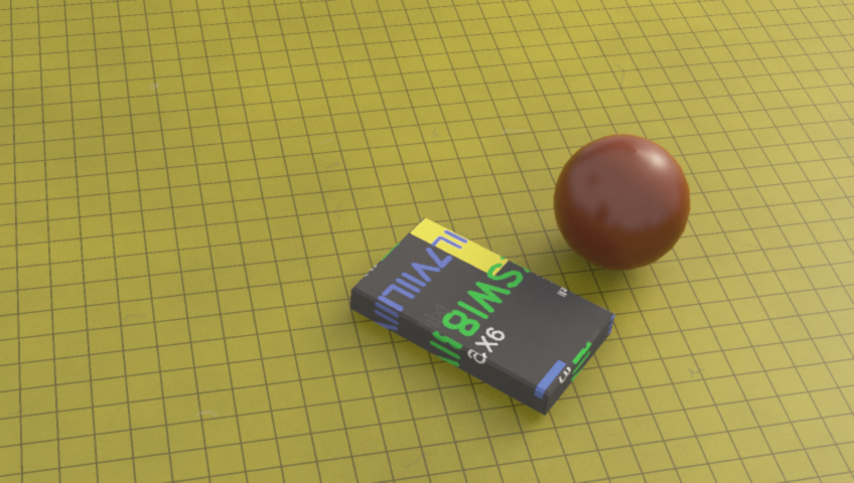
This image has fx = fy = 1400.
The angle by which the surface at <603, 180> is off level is 37 deg.
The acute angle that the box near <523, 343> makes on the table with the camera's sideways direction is 34 deg.
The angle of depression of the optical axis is 44 deg.
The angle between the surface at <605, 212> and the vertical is 28 deg.
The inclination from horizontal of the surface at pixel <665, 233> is 79 deg.
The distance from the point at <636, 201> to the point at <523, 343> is 5.0cm.
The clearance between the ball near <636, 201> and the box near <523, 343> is 1.2cm.
